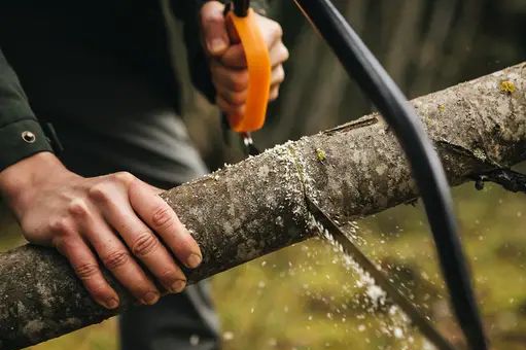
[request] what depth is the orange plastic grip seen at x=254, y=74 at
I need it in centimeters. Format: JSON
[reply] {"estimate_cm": 107.1}
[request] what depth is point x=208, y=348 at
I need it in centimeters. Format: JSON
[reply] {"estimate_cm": 139.5}
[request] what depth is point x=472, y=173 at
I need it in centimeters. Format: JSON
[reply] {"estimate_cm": 95.9}
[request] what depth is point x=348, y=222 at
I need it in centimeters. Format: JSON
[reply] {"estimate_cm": 94.4}
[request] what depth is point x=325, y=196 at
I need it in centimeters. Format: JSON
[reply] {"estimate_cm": 93.4}
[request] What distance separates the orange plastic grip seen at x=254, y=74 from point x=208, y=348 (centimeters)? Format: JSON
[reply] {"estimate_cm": 45.5}
